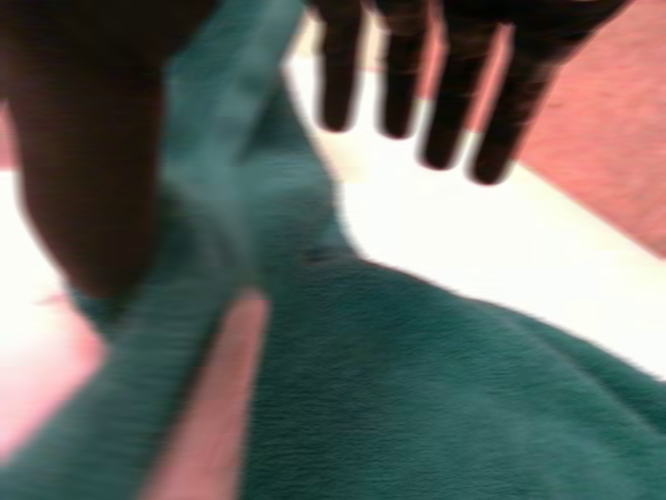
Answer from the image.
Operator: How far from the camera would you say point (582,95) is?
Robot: 61.0 cm
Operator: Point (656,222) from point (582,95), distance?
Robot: 21.3 cm
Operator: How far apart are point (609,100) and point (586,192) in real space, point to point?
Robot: 13.3 cm
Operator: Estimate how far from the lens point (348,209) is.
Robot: 46.0 cm
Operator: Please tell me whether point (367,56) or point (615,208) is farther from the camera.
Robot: point (367,56)
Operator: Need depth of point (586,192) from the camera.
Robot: 61.9 cm
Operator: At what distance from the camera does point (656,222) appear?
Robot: 55.7 cm
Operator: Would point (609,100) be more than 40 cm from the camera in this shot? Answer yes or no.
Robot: yes
